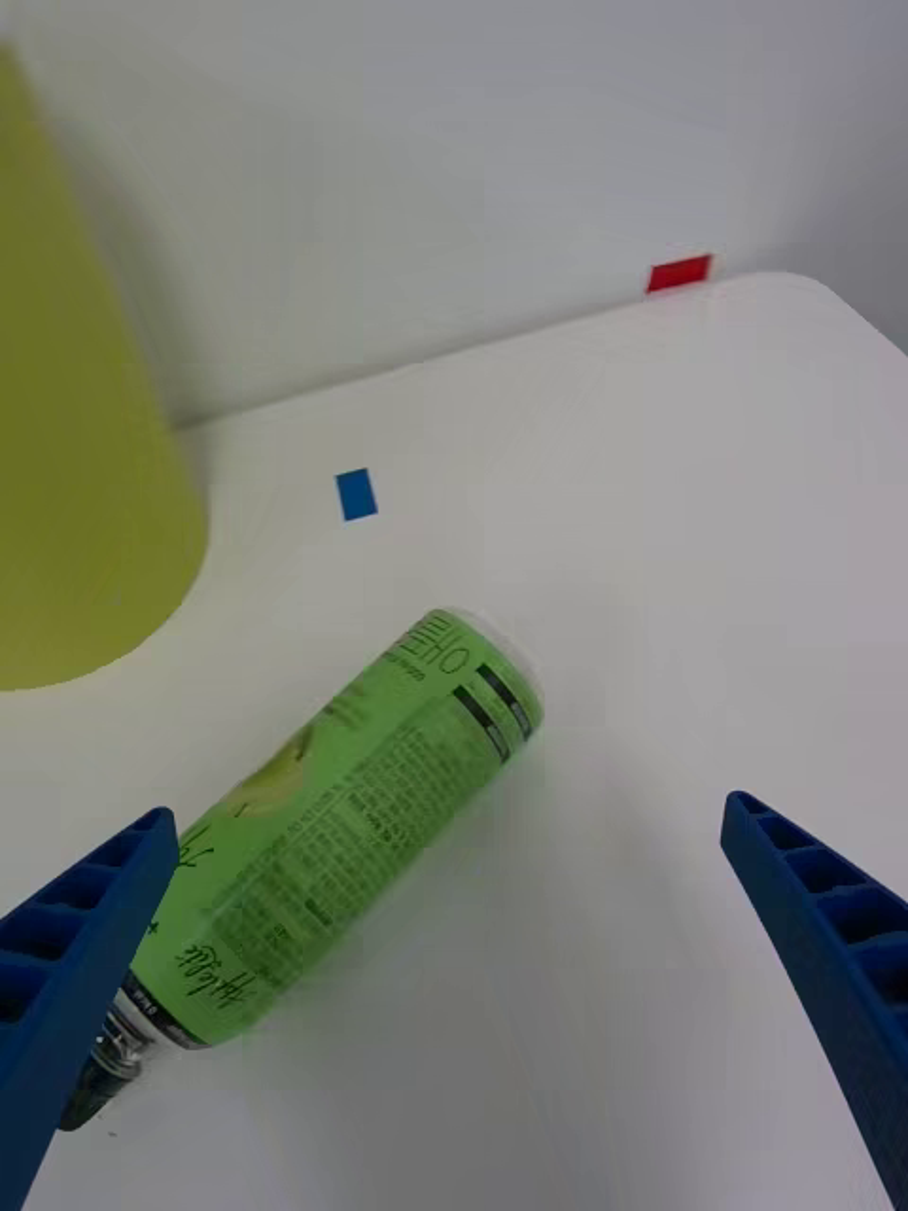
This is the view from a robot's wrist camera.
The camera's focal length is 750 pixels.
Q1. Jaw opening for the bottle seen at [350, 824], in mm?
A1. 60 mm

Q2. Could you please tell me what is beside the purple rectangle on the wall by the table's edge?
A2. The rectangle on the wall by the table's edge is red, not purple, and the table's rounded corner is beside it.

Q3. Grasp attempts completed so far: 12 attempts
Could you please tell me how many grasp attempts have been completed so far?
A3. So far, 12 grasp attempts have been completed.

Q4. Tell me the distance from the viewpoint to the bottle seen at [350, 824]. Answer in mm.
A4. 244 mm

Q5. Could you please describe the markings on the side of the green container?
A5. Dark printed text and black stripes

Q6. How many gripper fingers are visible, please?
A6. Two gripper fingers

